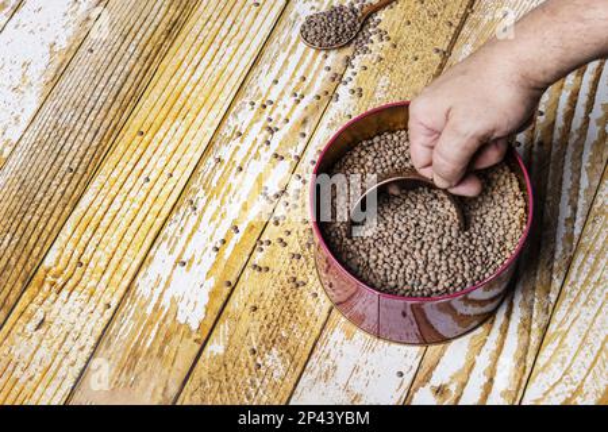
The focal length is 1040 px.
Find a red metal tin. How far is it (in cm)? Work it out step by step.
Pixel: (395, 307)
Edges: (343, 128), (443, 339)
Span in pixels = √((443 − 343)² + (339 − 128)²) = 233 px
True span ≈ 19.0 cm
Depth = focal length × true span ÷ span in pixels = 1040 × 19.0 ÷ 233 = 84.8 cm
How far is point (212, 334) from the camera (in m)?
0.904
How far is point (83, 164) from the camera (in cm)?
98.3
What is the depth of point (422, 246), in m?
0.851
